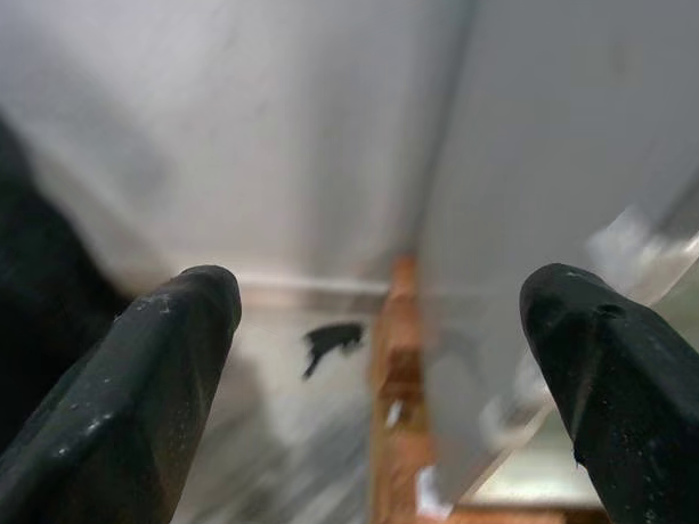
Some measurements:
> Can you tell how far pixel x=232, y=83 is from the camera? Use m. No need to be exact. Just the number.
0.64
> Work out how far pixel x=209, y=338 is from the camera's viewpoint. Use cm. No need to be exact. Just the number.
8
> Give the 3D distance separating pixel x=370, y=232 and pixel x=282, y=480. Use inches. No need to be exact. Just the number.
18
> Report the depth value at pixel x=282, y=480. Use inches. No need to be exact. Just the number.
31
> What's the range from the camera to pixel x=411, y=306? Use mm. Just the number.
763
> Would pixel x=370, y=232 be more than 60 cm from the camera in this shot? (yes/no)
Yes.
